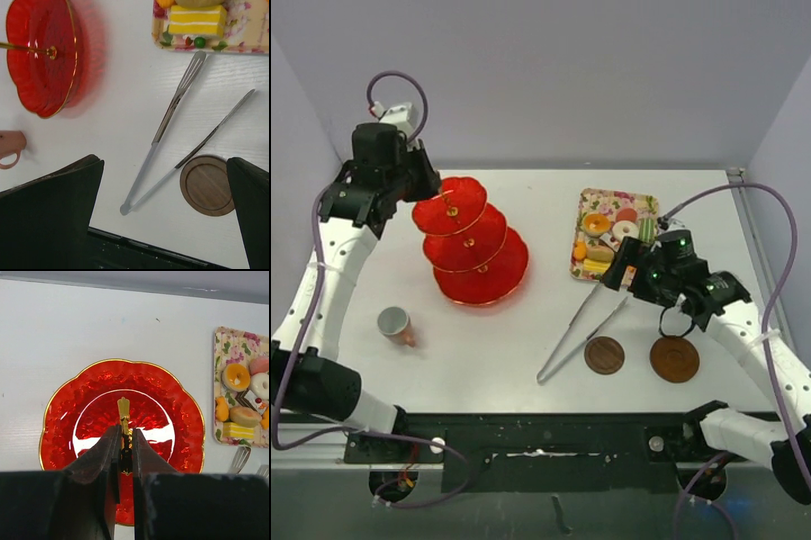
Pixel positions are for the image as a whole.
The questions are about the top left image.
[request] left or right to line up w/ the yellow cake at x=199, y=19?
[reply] Right
